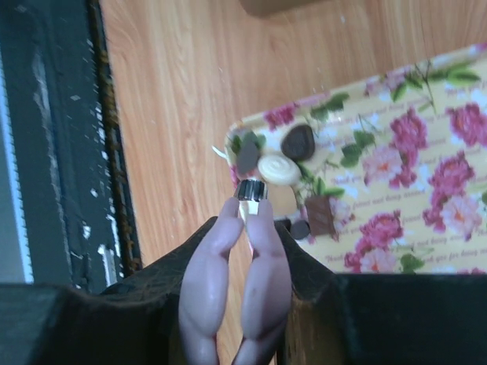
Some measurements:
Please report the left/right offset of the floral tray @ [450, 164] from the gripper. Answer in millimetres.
Something like 165 millimetres right.
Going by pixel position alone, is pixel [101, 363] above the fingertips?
No.
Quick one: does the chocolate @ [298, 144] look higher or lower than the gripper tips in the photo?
The chocolate @ [298, 144] is higher in the photo.
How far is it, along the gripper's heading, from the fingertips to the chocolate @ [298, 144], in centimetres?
13.3 centimetres in the pointing direction.
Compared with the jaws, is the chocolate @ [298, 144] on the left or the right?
The answer is right.
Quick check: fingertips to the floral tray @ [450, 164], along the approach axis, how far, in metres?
Still 0.111 metres.
